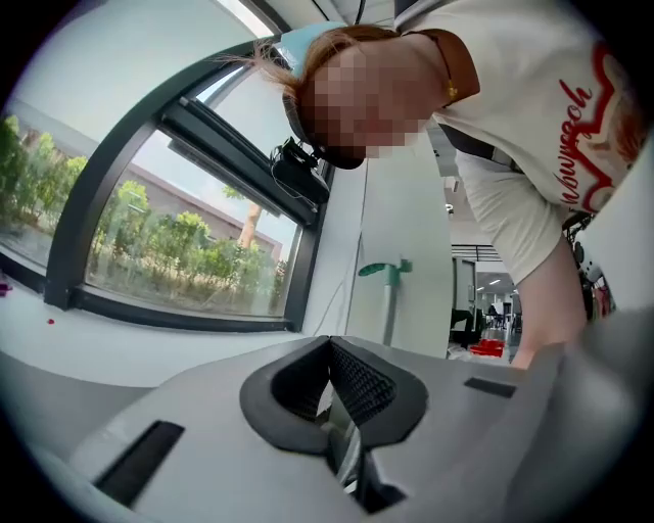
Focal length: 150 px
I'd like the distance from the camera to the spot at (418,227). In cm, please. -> 62.8 cm.
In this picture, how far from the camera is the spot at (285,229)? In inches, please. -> 34.8 in.
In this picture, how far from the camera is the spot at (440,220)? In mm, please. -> 578 mm.
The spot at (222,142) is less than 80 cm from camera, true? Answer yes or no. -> Yes.
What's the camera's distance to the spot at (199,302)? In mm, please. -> 495 mm.
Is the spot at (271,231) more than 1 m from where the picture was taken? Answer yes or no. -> No.
